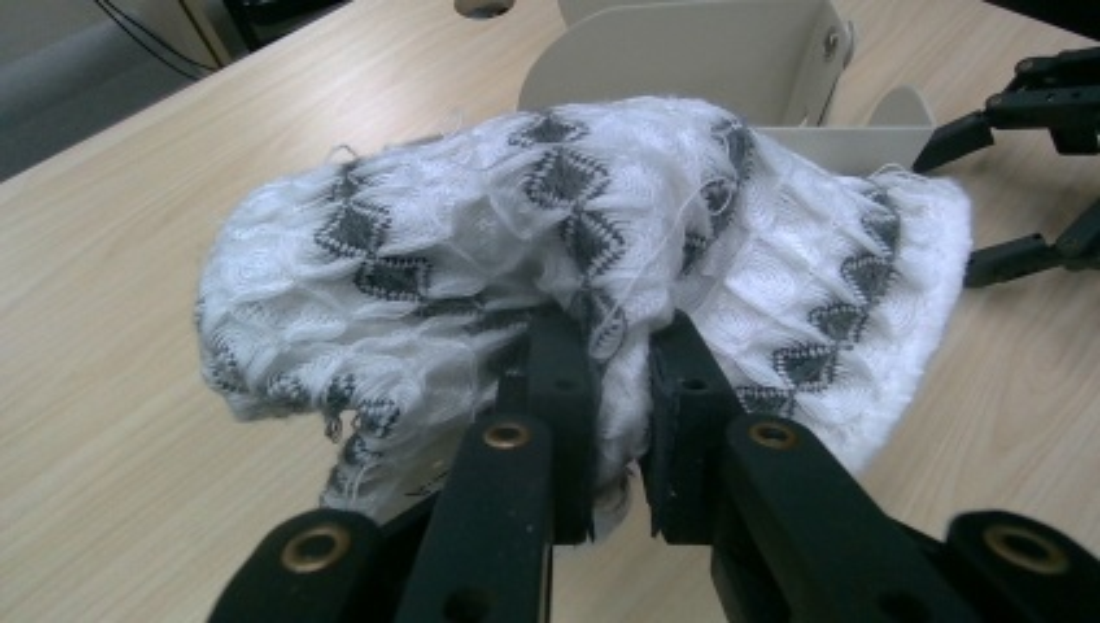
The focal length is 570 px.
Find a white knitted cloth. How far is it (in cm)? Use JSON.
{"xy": [585, 247], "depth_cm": 8.5}
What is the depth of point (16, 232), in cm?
34.4
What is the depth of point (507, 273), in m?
0.09
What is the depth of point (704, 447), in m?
0.07
